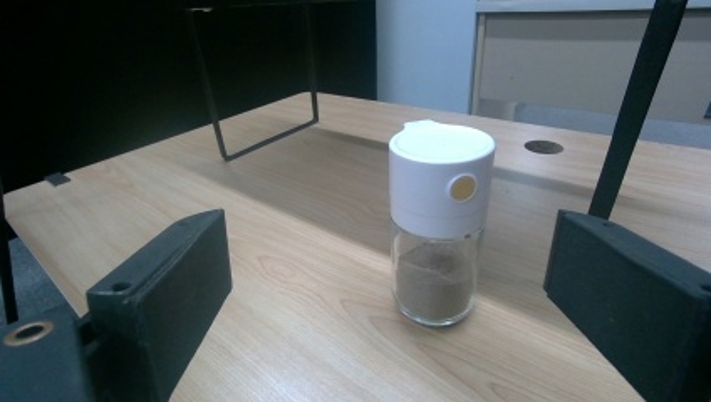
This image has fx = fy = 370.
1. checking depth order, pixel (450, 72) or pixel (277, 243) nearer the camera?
pixel (277, 243)
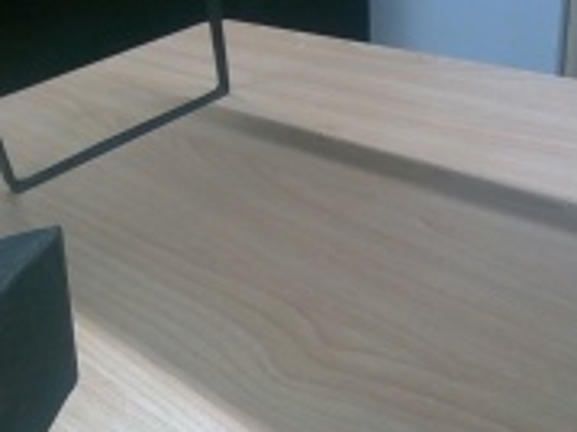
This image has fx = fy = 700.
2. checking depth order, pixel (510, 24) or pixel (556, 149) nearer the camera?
pixel (556, 149)
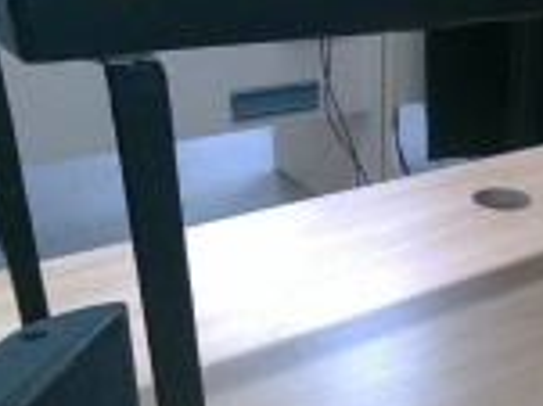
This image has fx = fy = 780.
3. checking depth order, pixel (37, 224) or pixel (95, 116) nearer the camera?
pixel (95, 116)
